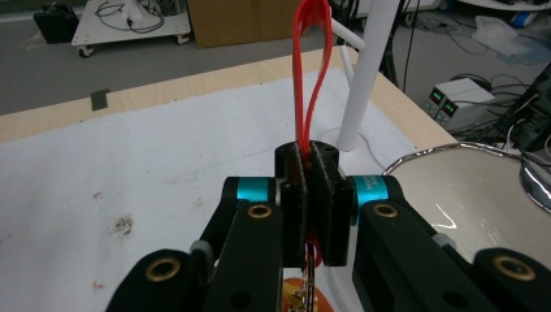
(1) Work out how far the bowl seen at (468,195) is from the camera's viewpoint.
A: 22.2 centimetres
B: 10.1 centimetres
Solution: A
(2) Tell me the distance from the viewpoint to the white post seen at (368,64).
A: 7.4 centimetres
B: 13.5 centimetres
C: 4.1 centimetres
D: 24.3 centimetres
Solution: D
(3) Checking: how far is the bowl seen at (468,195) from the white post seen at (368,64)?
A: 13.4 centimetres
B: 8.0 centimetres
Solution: A
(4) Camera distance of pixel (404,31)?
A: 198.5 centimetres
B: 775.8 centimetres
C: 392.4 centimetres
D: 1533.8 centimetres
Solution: A
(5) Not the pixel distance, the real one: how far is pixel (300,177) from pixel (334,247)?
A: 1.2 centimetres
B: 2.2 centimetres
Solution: B
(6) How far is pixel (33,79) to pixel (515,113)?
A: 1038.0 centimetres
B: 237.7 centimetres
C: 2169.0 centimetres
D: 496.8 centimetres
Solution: B
